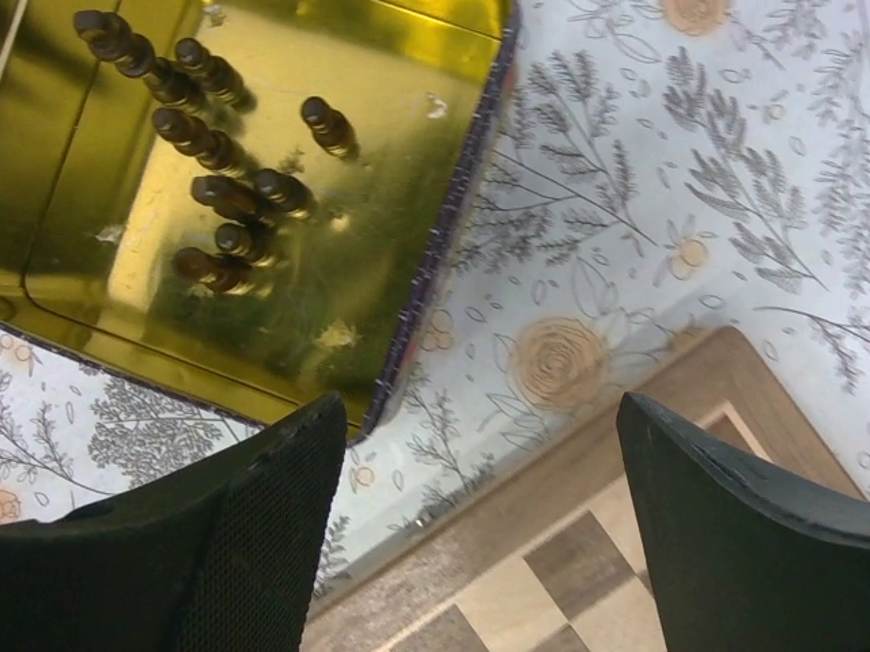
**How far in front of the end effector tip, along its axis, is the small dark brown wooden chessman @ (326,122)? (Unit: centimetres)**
12.1

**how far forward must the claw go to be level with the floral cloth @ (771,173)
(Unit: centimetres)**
12.1

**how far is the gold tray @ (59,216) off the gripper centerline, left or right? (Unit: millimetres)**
176 left

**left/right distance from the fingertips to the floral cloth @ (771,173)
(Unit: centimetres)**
11.7 right

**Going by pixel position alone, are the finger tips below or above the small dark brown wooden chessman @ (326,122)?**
below

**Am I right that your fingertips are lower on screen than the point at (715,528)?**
no

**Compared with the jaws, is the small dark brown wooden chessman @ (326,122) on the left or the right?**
left

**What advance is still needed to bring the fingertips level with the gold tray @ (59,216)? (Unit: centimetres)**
10.9

